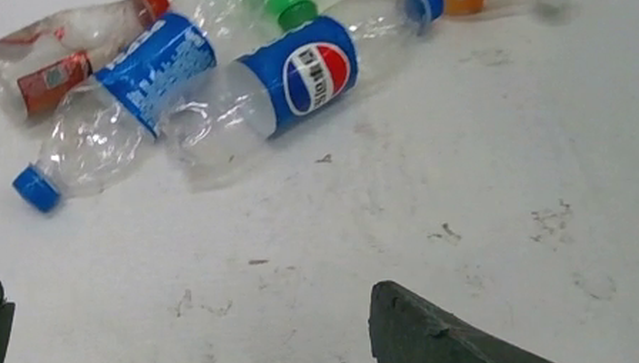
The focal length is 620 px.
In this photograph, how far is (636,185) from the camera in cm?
45.3

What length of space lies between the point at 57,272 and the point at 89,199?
2.28 inches

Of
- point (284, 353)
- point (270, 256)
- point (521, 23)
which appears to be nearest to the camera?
point (284, 353)

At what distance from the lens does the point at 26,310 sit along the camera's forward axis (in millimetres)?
369

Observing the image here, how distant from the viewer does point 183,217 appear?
41.4 centimetres

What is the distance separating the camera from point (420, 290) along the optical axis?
40.0cm

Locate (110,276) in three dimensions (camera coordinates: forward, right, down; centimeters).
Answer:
(38.7, -13.7, 6.2)

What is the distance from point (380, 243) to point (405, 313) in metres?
0.29

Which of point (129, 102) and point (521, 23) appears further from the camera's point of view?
point (521, 23)

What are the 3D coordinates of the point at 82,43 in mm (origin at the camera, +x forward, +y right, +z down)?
(432, -172, -101)

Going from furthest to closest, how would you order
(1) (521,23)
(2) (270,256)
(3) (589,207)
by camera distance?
(1) (521,23)
(3) (589,207)
(2) (270,256)

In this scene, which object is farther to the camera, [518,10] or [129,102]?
[518,10]

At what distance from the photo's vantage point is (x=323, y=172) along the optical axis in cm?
44.1

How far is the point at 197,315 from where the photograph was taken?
0.38 meters

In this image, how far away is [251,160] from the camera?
44.4cm

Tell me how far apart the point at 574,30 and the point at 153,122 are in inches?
13.17

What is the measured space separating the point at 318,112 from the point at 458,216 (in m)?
0.12

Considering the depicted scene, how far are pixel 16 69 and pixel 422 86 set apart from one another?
0.971 ft

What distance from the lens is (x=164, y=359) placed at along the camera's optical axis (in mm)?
362

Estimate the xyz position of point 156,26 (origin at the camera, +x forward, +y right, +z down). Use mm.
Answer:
(434, -117, -111)

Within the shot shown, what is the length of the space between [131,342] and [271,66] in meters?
0.20

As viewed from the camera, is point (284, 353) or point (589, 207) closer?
point (284, 353)

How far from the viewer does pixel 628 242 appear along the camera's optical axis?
0.43 meters
